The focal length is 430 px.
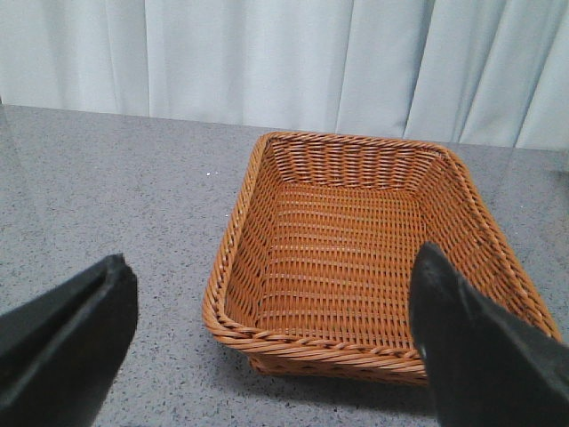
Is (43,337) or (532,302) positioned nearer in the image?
(43,337)

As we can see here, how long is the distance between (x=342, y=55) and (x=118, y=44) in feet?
1.12

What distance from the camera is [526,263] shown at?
46.6 centimetres

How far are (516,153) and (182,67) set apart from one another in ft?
1.82

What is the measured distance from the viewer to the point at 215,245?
45.8 centimetres

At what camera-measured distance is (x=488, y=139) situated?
0.74 metres

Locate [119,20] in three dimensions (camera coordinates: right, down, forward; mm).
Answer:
(-246, -257, 653)

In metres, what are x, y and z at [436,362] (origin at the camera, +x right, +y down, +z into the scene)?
(0.032, 0.035, 0.092)

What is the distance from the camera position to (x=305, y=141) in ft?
1.81

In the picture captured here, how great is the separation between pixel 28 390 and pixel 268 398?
0.27 meters

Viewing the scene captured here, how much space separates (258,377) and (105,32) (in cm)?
57.1

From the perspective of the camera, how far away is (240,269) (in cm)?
35.1

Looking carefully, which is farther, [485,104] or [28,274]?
[485,104]

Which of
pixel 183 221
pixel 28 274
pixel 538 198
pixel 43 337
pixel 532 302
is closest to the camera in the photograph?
pixel 43 337

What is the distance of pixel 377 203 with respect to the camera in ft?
1.74

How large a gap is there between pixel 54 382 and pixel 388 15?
0.66 m

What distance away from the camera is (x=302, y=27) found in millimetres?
652

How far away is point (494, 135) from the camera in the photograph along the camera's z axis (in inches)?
28.94

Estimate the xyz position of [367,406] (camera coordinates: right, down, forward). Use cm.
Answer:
(5.8, 15.1, 31.2)

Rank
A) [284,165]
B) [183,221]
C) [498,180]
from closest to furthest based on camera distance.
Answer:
1. [183,221]
2. [284,165]
3. [498,180]

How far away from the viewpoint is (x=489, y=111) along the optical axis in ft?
2.33

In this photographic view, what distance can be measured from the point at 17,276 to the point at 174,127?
370 mm

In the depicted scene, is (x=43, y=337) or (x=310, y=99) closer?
(x=43, y=337)
